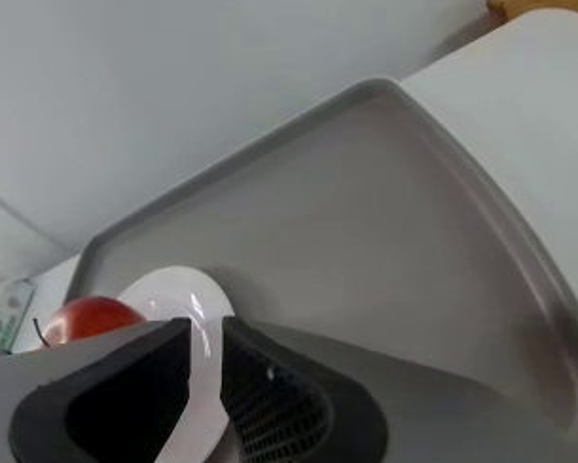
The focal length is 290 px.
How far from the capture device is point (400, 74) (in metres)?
0.40

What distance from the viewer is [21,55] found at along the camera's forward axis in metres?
0.22

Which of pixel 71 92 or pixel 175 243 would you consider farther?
pixel 71 92

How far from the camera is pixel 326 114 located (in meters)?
0.24

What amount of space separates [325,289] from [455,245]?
7.5 centimetres

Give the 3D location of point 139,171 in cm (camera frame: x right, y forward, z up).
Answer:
(-24.0, 41.4, 9.4)

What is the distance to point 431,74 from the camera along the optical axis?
246 millimetres

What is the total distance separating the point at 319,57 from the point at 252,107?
0.12 meters

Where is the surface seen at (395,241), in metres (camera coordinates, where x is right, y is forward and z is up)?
(0.061, 0.171, -0.007)

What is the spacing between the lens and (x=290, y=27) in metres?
0.32

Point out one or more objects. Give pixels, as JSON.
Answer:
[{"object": "apple", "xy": [86, 317]}]

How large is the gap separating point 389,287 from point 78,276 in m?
0.32

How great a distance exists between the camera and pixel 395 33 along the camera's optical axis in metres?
0.36

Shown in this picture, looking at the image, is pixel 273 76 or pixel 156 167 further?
pixel 156 167

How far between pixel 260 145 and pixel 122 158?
0.894 feet

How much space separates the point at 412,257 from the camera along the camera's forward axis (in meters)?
0.16

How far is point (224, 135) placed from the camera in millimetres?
407

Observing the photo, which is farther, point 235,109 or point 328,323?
point 235,109
